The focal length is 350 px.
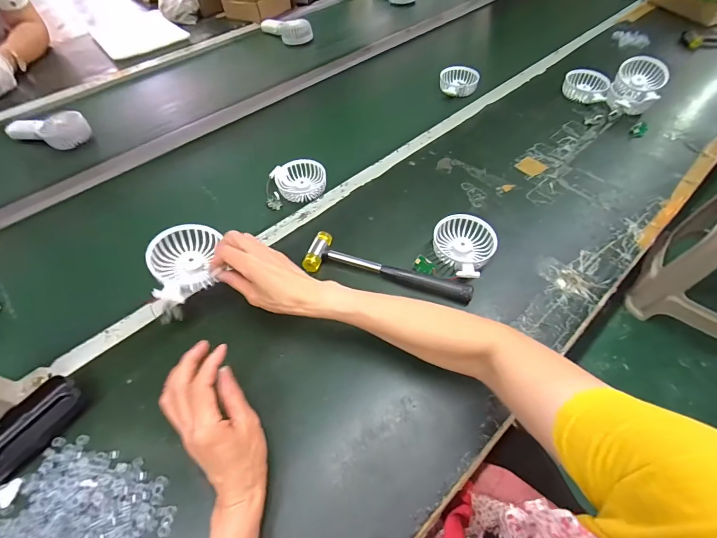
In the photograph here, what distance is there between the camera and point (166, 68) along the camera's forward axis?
105.1 centimetres

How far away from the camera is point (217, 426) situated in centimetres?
32.0

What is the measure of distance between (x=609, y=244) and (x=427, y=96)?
1.801 ft

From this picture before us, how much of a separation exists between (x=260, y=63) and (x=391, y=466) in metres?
1.283

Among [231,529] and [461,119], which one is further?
[461,119]

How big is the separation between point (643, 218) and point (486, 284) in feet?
1.008

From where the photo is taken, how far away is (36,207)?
666 mm

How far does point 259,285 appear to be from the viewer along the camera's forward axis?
15.88 inches

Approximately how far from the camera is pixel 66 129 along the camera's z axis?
772 mm

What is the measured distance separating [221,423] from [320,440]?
0.383 feet

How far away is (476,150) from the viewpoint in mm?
660

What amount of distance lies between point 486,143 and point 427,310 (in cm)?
43.4

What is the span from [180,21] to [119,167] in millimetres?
708

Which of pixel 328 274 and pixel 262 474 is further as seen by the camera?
pixel 328 274

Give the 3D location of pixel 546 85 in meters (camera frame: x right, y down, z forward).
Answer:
(0.414, -0.403, 0.759)

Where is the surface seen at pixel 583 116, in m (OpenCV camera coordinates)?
(0.478, -0.324, 0.730)

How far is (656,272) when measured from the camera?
113.1 cm

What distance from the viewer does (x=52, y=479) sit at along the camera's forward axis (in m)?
0.373

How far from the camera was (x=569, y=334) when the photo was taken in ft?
1.475

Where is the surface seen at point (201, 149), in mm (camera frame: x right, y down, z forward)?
(-347, -265, 798)

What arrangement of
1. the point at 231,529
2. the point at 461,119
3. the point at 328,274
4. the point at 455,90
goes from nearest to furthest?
the point at 231,529 < the point at 328,274 < the point at 461,119 < the point at 455,90

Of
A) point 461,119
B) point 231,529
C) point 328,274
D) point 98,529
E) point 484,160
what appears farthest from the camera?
point 461,119

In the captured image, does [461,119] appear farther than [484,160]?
Yes
